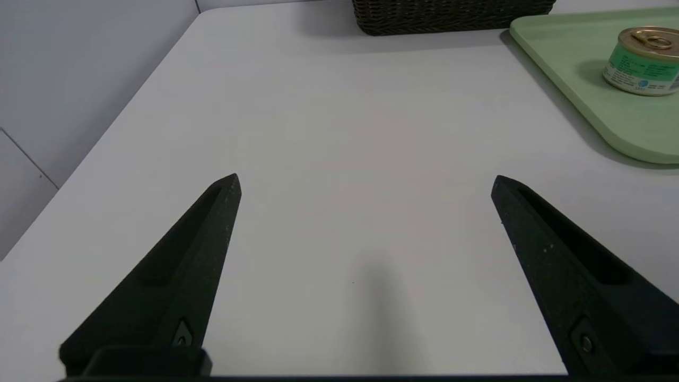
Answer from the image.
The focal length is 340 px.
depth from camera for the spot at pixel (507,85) 33.2 cm.
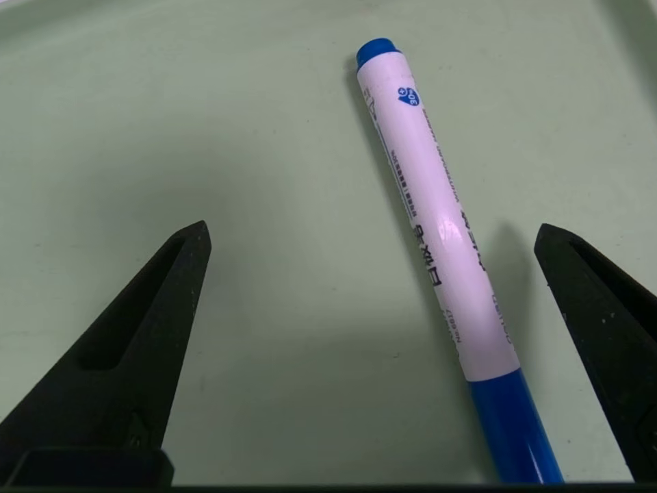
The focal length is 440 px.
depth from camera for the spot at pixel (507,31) 14.9 cm.
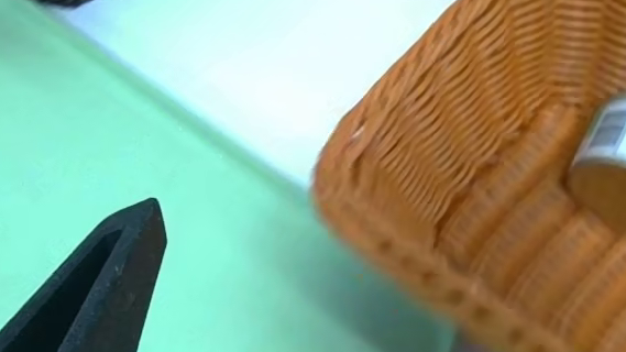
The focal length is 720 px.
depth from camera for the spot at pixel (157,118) 42.2 cm.
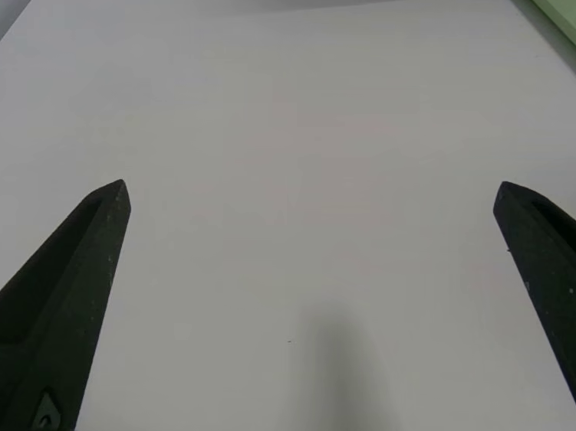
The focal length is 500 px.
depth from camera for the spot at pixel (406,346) 18.9 cm.
